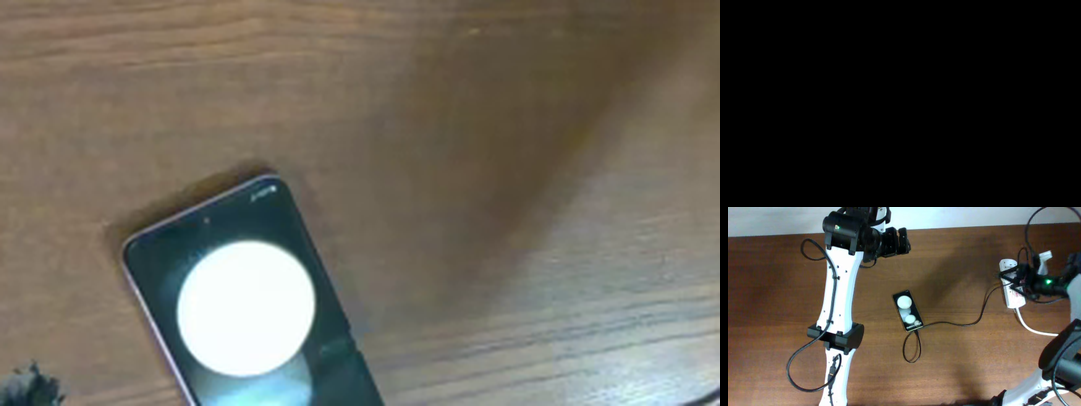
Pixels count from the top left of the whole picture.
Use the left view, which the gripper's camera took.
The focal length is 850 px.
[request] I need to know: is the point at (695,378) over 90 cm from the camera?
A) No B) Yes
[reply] A)
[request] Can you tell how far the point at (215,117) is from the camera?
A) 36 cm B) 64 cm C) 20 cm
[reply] A)
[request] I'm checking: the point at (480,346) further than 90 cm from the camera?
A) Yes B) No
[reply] B)
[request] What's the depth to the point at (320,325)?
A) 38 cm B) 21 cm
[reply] A)
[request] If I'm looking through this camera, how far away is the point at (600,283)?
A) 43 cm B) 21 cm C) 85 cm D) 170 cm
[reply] A)
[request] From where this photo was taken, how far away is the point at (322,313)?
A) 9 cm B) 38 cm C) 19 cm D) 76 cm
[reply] B)
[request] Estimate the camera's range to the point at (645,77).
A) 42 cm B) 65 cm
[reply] A)
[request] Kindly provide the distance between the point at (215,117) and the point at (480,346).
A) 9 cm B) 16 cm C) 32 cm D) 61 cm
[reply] B)
